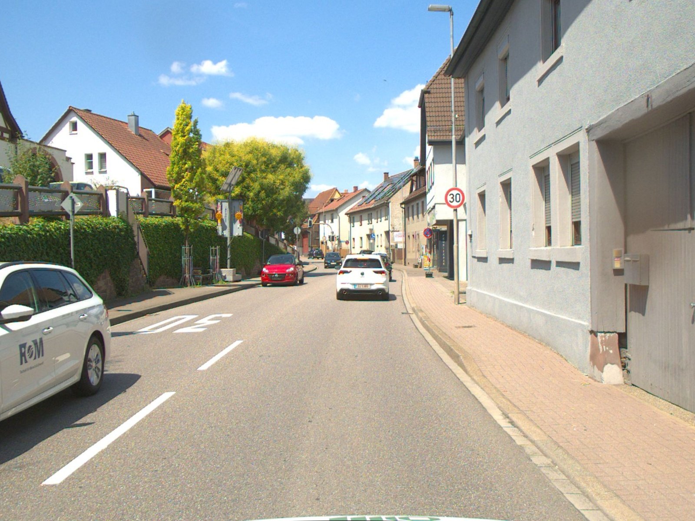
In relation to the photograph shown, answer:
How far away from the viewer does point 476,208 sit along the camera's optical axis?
56.8 feet

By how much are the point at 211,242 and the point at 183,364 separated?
26289 mm

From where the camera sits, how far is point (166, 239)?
2971 cm

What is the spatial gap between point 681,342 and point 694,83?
255 cm

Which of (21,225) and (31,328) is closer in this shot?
(31,328)

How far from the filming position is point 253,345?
38.6 ft

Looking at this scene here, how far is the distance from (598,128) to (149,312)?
14.0 meters

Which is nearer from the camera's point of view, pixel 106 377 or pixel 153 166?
pixel 106 377

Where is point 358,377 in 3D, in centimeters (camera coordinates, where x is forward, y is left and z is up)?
(900, -14, -142)

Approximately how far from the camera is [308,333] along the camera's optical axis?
13.6 m

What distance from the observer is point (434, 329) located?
1354 centimetres

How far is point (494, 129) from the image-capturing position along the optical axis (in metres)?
14.8

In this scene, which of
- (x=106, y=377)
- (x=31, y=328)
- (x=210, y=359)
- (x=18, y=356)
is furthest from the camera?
(x=210, y=359)

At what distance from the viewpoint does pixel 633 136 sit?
322 inches

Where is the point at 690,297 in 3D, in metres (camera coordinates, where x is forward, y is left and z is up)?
(6.88, -3.36, -0.34)

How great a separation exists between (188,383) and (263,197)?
3646cm

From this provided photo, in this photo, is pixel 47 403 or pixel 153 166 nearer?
pixel 47 403

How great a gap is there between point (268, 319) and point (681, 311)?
1050 centimetres

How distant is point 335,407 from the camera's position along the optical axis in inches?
290

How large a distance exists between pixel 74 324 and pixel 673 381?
6.21 m

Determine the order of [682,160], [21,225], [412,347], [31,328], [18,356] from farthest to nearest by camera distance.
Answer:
[21,225] → [412,347] → [682,160] → [31,328] → [18,356]

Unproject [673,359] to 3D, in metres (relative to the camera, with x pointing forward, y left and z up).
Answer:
(7.28, -3.38, -0.98)

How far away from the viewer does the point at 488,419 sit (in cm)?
679
